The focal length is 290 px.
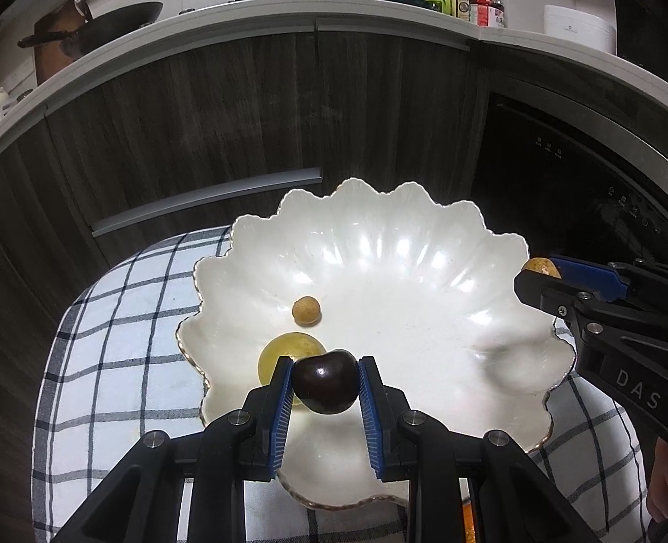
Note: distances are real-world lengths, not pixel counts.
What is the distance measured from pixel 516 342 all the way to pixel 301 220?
8.86 inches

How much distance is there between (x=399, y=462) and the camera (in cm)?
5.8

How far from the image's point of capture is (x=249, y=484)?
143mm

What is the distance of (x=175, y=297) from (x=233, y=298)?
0.10 m

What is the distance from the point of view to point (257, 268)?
9.69 inches

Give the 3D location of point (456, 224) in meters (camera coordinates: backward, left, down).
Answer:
(-0.264, -0.123, -0.049)

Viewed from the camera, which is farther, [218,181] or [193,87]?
[218,181]

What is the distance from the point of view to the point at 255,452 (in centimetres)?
6.1

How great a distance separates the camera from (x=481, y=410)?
0.540ft

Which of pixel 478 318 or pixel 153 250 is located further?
pixel 153 250

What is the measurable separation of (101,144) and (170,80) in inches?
7.81

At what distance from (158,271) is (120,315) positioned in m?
0.07

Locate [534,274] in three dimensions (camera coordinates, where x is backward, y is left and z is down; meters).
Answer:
(-0.118, -0.102, -0.001)

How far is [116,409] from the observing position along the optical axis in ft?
0.55

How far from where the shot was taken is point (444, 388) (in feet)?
0.62

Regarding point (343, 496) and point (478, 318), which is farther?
point (478, 318)

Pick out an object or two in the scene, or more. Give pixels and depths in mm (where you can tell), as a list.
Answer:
- small tan fruit (306, 310): 225 mm
- dark cherry (327, 387): 105 mm
- dark appliance (583, 185)
- yellow-green round fruit (283, 348): 167 mm
- white scalloped bowl (421, 264): 278 mm
- checked cloth (121, 348): 212 mm

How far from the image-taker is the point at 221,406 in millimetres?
134
